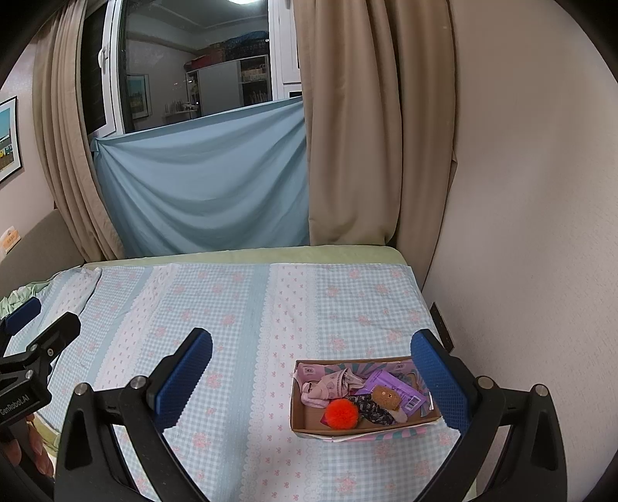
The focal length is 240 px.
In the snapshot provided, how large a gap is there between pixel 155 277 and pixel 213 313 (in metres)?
0.377

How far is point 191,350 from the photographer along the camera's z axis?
8.4cm

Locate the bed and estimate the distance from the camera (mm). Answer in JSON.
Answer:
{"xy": [240, 309], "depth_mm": 717}

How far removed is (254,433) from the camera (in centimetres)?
42.5

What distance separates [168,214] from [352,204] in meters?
0.882

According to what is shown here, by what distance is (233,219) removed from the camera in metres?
1.096

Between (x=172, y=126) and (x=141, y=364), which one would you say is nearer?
(x=141, y=364)

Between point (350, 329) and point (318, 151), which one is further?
point (318, 151)

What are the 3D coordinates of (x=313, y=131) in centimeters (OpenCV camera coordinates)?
(1.3, -43.9, 71.1)

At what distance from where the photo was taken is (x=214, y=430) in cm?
41.9

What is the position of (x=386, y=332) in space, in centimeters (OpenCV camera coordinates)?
(21.3, 19.6, 62.3)

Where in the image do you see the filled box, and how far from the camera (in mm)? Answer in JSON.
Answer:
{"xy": [305, 419], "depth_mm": 445}

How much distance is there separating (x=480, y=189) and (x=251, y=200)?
3.031 ft

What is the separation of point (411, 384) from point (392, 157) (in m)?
0.686

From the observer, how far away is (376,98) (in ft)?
1.922

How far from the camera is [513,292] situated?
0.439 meters

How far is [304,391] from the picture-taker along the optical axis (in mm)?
458

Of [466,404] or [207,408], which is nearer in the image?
[466,404]

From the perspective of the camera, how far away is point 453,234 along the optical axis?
744 mm
